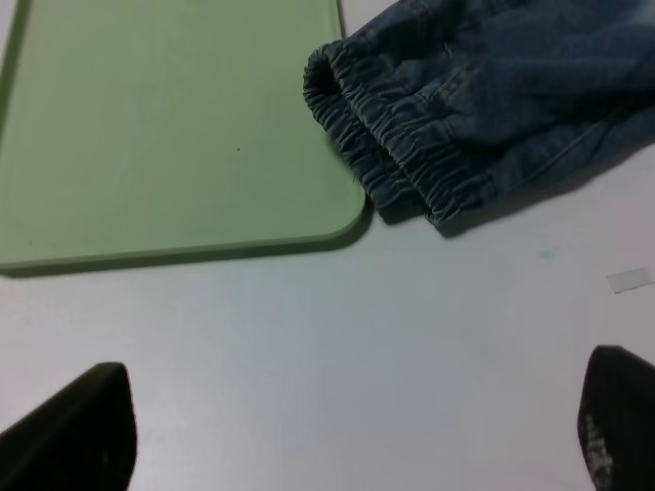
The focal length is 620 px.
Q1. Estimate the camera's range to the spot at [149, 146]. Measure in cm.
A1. Close to 43.0 centimeters.

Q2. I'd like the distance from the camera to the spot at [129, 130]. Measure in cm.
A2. Somewhere near 43.7 centimeters.

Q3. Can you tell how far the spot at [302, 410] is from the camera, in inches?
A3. Roughly 13.4 inches.

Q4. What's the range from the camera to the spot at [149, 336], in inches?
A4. 14.3 inches from the camera.

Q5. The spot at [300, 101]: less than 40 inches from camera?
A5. Yep.

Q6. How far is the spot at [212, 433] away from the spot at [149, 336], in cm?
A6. Somewhere around 6.9 centimeters.

